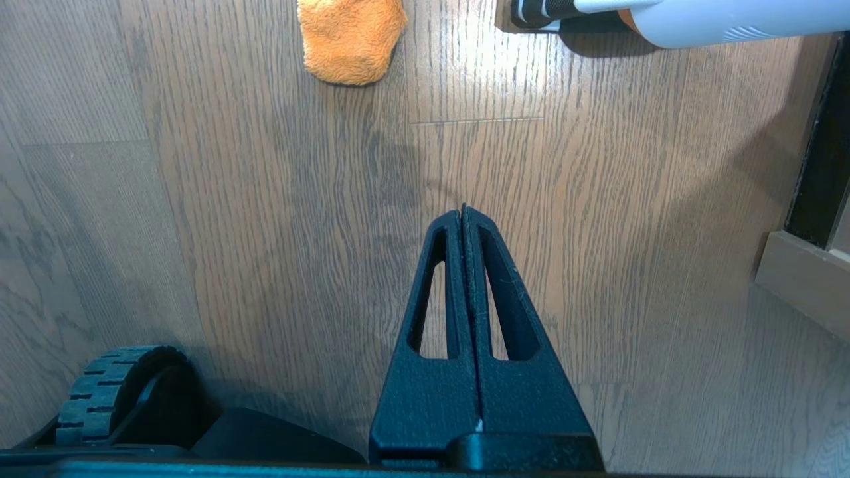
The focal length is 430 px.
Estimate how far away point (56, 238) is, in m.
0.452
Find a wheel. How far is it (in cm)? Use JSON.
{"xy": [107, 389], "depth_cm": 39.7}
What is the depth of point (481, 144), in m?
0.417
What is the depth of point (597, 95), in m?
0.402
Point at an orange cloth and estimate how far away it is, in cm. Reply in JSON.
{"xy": [352, 28], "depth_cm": 35.0}
